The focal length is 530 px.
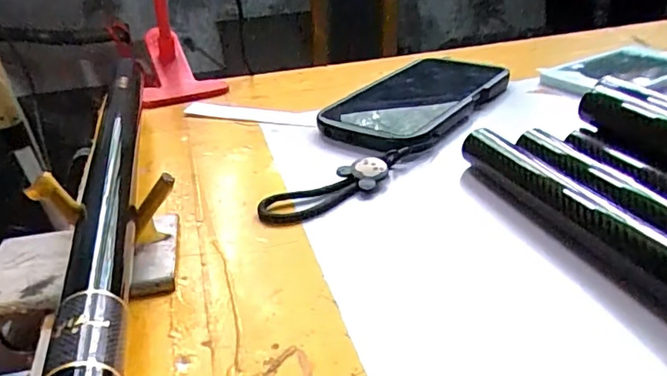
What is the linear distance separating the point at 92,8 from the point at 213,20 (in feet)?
0.95

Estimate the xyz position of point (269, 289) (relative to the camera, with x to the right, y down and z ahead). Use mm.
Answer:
(-27, 43, 225)

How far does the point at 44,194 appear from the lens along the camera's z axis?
0.22 m

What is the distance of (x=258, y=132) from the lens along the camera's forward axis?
1.222ft

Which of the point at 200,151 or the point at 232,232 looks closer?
the point at 232,232

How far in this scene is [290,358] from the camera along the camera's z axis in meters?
0.19

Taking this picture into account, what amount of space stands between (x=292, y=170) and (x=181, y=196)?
76 millimetres

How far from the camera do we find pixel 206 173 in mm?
326

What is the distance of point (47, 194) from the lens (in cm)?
22.0

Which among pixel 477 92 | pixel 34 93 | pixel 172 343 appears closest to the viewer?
pixel 172 343

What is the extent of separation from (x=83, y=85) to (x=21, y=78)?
0.13 metres

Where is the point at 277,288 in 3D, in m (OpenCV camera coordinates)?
(-0.024, 0.042, 0.225)

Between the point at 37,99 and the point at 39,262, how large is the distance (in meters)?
1.28

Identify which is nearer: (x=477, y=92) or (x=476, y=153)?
(x=476, y=153)

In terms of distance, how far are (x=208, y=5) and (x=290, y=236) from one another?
121.4cm

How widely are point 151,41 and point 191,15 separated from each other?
951 millimetres

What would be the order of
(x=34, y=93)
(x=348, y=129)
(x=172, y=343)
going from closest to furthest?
(x=172, y=343) → (x=348, y=129) → (x=34, y=93)

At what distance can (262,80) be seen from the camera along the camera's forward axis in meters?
0.47

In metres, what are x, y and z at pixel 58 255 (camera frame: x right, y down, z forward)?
(-0.126, 0.031, 0.244)

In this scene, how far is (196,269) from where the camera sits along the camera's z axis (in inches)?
9.43

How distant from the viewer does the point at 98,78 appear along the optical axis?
1.33 meters

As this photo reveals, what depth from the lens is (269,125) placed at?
1.243 feet
